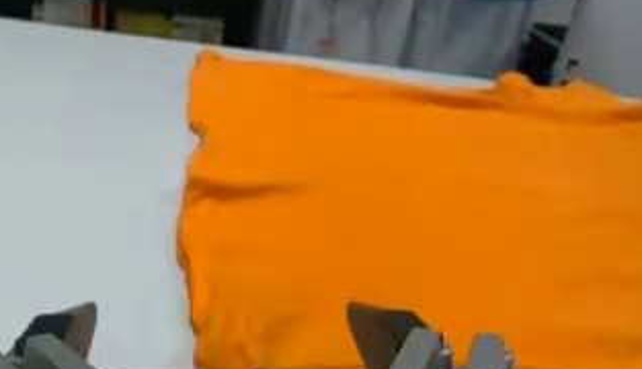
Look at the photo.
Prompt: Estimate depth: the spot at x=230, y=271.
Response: 33.0 centimetres

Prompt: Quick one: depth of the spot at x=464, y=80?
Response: 75.6 centimetres

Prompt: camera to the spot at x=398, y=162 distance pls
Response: 49.9 centimetres

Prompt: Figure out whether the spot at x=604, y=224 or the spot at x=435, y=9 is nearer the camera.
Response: the spot at x=604, y=224

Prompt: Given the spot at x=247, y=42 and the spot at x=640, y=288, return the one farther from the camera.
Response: the spot at x=247, y=42

